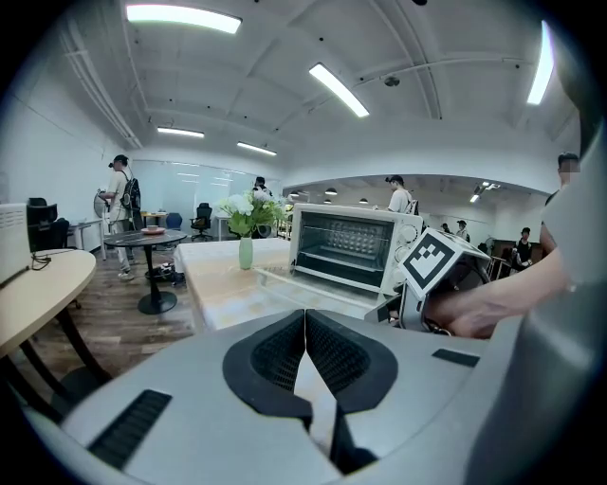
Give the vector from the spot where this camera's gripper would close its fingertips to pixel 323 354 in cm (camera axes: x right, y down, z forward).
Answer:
(0.4, 2.3, -2.8)

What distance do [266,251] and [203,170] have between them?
226.25 inches

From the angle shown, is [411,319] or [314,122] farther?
[314,122]

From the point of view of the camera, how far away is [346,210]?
446 millimetres

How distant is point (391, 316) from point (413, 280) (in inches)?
2.62

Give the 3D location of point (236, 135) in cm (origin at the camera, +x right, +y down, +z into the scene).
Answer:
(-285.6, -434.9, 472.1)

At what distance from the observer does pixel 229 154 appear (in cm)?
482.4

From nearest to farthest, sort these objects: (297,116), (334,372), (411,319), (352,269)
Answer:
(334,372)
(411,319)
(352,269)
(297,116)

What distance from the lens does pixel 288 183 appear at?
6423 millimetres

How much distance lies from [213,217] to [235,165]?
7.605ft

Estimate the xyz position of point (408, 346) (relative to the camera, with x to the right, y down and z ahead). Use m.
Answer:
(0.051, 0.052, 0.053)

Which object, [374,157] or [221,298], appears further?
[374,157]

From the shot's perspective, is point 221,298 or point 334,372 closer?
point 334,372

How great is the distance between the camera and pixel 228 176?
16.601 ft

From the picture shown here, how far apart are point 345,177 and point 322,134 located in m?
1.896

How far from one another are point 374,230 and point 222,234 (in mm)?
5662

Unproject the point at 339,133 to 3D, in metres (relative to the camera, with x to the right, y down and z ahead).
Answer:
(1.160, -3.902, 4.327)

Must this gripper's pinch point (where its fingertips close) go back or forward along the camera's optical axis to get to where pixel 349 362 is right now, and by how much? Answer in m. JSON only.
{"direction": "back", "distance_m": 0.048}

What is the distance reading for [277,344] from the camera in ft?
0.243

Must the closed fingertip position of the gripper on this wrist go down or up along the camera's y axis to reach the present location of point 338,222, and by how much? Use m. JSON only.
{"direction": "up", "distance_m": 0.123}

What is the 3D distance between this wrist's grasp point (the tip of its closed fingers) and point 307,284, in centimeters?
40.3

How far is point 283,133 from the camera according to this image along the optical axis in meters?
4.687

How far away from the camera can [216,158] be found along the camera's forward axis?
4.557 metres

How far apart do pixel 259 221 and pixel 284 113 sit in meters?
5.073

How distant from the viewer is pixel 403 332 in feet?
0.211

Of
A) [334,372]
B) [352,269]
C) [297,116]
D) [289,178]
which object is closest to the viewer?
[334,372]

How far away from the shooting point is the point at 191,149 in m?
3.825
